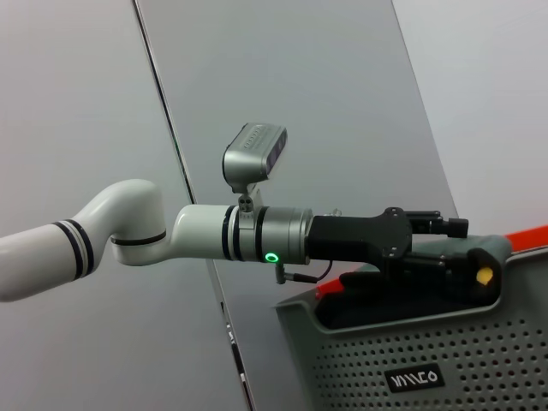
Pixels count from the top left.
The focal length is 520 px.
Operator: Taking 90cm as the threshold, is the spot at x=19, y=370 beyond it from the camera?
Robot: no
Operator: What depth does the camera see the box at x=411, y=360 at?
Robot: roughly 48.9cm
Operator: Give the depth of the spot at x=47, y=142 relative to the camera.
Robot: roughly 73.3cm
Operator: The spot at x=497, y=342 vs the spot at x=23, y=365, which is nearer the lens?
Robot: the spot at x=497, y=342
